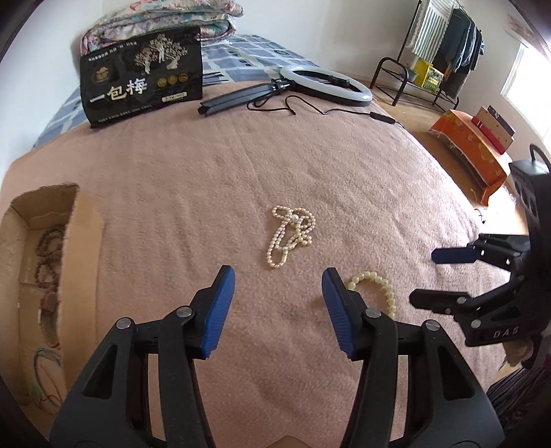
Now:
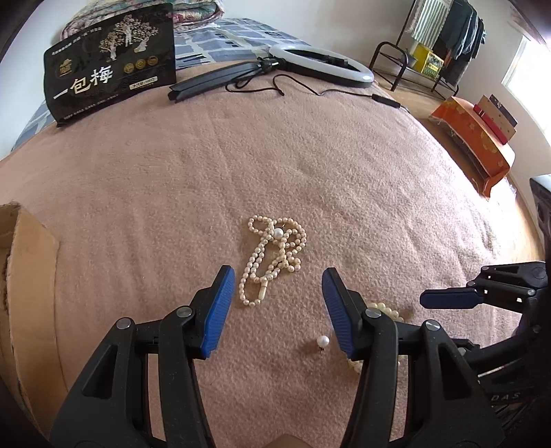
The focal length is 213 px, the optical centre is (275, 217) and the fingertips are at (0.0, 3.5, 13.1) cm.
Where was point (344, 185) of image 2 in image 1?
[343, 186]
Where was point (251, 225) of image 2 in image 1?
[274, 212]
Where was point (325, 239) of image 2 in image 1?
[329, 224]
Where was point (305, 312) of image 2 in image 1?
[315, 274]
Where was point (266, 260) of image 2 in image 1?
[286, 236]
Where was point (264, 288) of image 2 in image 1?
[285, 255]
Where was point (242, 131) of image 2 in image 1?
[263, 143]
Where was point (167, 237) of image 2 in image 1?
[210, 219]
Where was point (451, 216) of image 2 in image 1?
[436, 213]
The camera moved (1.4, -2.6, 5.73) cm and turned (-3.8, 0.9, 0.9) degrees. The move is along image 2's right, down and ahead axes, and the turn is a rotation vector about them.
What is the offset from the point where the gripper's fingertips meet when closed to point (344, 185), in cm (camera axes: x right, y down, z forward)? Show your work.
In image 1: (343, 186)
Lens distortion: too large to triangulate
Depth ~ 19.9 cm
Right of the camera ~ 6.7 cm
Down from the camera ~ -3.1 cm
From the fingertips = (right, down, depth) - fingertips = (6.7, -3.1, 19.9) - (0.0, 3.5, 13.1) = (6.7, -6.6, 6.8) cm
Between the fingers? no
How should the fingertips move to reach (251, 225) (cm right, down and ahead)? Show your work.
In image 1: (274, 212)
Lens distortion: small
Without the rotation = (274, 212) rotated by (3.8, -0.9, -0.9) degrees = (270, 198)
Disparity in y = 198 - 225 = -27 px
Pixels from centre = 198 - 217 = -19 px
Depth = (focal length * move down - pixels from centre * move ahead) / disparity = (213 * (-2.6) - (-19) * 5.73) / (-27) = (-553.8 - (-108.87)) / (-27) = -444.93 / (-27) = 16.5 cm
Right of the camera = (x - centre x) * depth / focal length = (251 - 275) * 16.5 / 213 = -1.9 cm
Down from the camera = (y - centre y) * depth / focal length = (225 - 217) * 16.5 / 213 = 0.6 cm
From the fingertips = (right, down, depth) - fingertips = (-1.9, 0.6, 16.5) - (0.0, 3.5, 13.1) = (-1.9, -2.9, 3.4) cm
Between the fingers? no
